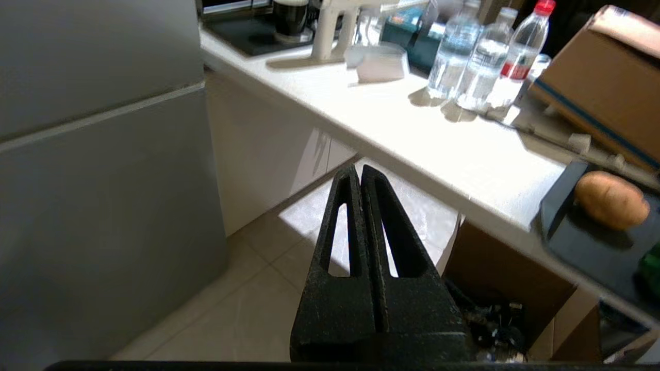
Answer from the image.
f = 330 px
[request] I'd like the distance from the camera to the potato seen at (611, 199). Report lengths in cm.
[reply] 47.4 cm.
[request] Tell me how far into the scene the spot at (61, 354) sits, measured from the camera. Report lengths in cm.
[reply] 83.7 cm.
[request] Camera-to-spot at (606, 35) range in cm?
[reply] 59.2 cm.
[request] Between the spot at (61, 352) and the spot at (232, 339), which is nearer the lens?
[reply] The spot at (61, 352).
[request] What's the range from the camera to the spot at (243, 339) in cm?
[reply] 109.7 cm.
